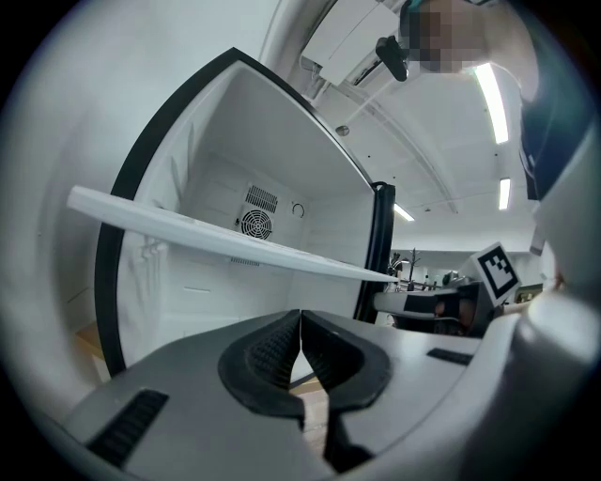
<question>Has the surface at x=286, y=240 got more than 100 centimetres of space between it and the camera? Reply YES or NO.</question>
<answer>NO</answer>
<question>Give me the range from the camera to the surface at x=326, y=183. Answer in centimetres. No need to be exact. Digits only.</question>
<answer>35</answer>
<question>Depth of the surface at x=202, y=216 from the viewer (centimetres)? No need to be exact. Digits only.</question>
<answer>26</answer>
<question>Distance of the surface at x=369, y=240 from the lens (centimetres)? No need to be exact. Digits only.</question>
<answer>32</answer>
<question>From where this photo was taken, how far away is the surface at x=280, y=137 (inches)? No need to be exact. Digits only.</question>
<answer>9</answer>
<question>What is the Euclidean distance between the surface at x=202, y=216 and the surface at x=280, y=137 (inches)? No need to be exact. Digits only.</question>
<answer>9</answer>
